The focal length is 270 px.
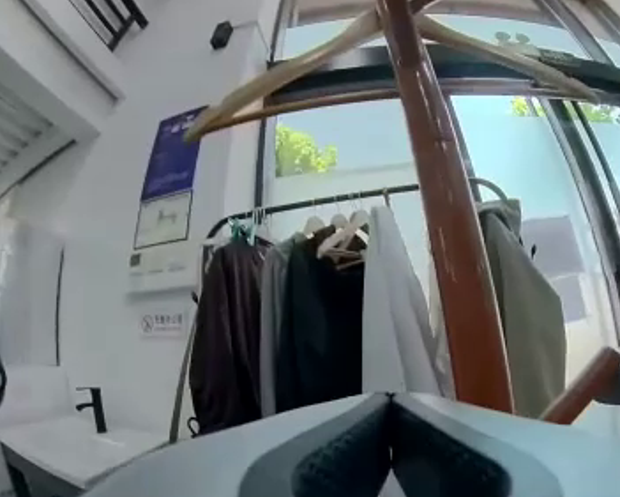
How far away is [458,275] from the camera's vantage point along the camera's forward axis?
123mm

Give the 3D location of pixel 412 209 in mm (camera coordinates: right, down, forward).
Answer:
(365, -147, 915)

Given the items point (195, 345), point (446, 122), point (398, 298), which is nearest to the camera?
point (446, 122)

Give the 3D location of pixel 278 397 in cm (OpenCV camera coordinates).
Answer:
(-7.4, 29.0, 49.6)

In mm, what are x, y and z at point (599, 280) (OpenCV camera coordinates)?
(1316, 127, 765)

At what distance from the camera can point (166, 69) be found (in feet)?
4.522

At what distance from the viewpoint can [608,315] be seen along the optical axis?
0.708m

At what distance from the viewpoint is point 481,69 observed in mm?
1189

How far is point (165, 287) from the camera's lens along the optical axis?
96.0cm

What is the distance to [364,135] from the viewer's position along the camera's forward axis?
134.1cm

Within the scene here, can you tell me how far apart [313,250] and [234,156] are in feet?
2.273

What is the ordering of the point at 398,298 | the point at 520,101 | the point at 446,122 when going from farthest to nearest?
the point at 520,101 > the point at 398,298 > the point at 446,122

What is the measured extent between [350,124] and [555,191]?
3.718 feet

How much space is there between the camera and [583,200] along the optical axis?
875 millimetres

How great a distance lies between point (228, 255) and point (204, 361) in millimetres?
246

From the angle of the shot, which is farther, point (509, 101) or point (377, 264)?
point (509, 101)

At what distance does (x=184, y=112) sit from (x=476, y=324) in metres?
1.450

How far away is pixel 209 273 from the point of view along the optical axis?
621 mm

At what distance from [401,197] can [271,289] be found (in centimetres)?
59.4

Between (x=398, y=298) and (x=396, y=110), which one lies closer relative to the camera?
(x=398, y=298)

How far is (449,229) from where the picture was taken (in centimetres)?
13.1

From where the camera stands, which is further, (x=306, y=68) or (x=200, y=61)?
(x=200, y=61)

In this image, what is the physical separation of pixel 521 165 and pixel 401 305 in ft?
3.782
